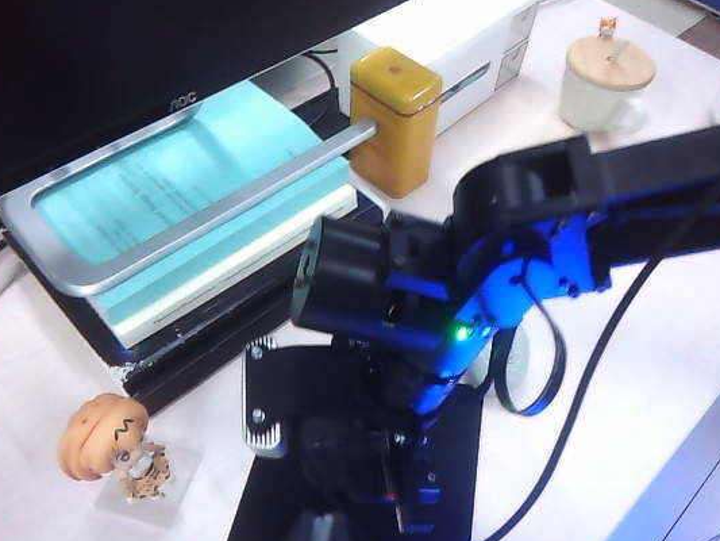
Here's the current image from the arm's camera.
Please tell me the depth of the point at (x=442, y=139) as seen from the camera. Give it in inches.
29.7 inches

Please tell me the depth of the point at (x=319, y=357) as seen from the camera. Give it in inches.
15.6 inches

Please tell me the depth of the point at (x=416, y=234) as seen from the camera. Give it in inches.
12.2 inches

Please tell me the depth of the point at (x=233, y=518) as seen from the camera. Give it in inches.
18.8 inches

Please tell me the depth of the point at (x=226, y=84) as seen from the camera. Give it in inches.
19.8 inches

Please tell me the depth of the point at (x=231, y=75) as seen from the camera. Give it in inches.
19.8 inches

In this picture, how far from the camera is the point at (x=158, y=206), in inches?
21.2 inches

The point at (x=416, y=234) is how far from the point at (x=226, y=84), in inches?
10.7 inches

